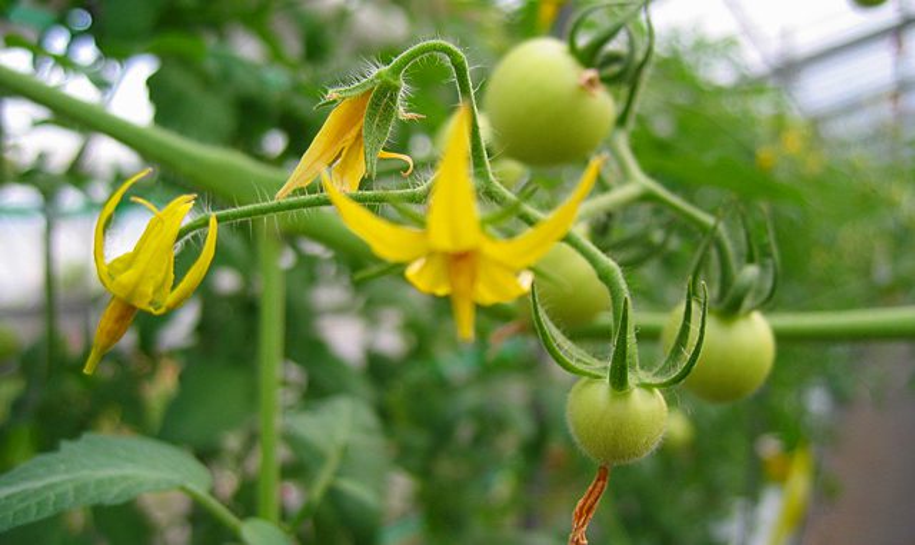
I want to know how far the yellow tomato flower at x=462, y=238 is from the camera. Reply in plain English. The yellow tomato flower at x=462, y=238 is at a depth of 12.7 centimetres.
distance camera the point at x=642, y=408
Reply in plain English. The image puts the point at x=642, y=408 at a depth of 15.4 centimetres.
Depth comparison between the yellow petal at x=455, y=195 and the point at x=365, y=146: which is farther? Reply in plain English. Given the yellow petal at x=455, y=195 and the point at x=365, y=146, the farther one from the lens is the point at x=365, y=146.
